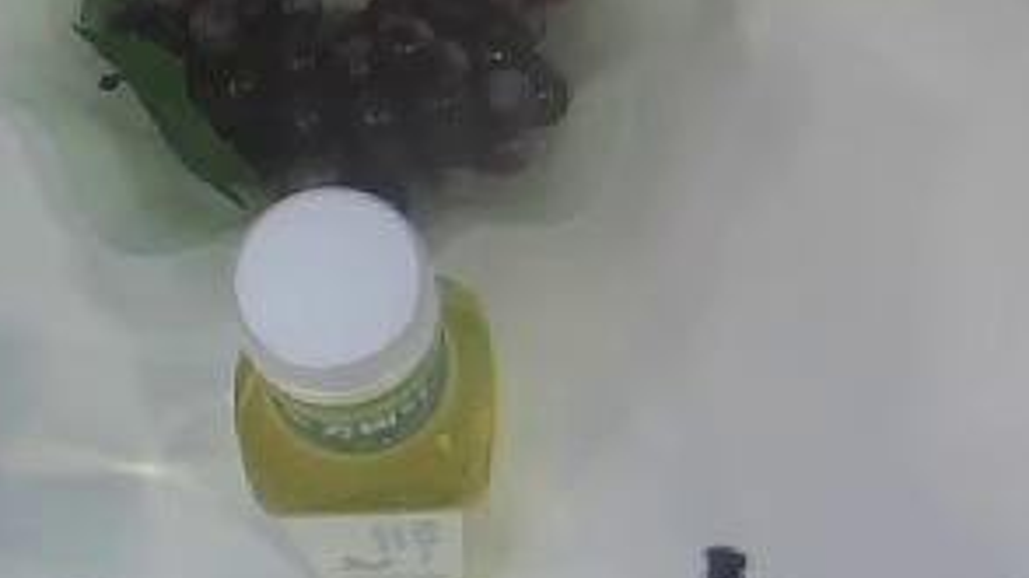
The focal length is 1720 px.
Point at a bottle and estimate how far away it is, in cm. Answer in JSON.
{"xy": [365, 373], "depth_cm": 33.3}
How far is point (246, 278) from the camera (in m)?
0.336
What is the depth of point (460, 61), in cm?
50.6
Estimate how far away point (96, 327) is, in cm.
55.5
